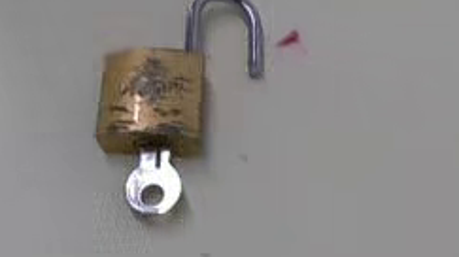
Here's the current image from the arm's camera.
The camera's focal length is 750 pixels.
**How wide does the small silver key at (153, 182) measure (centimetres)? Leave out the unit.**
1.2

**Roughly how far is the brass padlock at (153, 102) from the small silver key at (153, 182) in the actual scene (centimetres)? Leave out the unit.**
1.7

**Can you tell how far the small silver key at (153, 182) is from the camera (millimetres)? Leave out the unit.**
165

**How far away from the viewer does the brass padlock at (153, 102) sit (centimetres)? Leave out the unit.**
16.4

